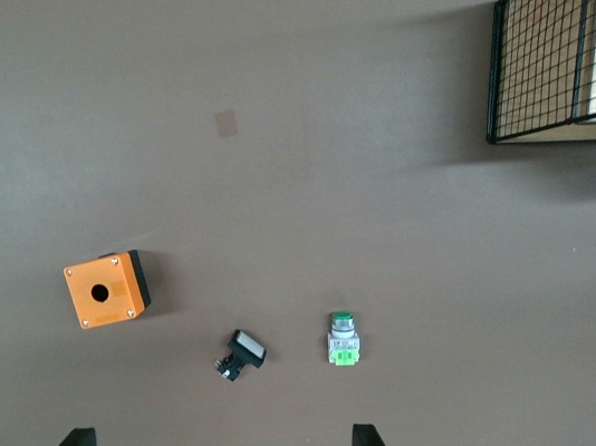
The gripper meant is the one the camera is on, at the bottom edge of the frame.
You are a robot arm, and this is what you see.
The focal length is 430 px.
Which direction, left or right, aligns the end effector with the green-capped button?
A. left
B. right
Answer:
B
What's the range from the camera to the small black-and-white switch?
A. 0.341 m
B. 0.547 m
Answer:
B
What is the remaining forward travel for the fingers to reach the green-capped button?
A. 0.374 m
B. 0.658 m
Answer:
A
